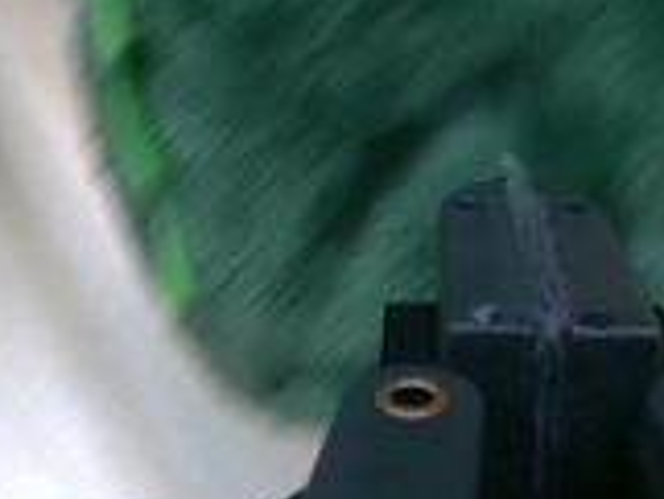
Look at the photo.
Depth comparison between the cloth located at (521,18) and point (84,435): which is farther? point (84,435)
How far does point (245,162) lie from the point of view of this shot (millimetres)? ~145 millimetres
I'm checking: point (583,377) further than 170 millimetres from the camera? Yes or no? no
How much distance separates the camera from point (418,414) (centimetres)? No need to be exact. ~7 centimetres
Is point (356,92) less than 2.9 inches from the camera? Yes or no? no
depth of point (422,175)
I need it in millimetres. ~140 millimetres
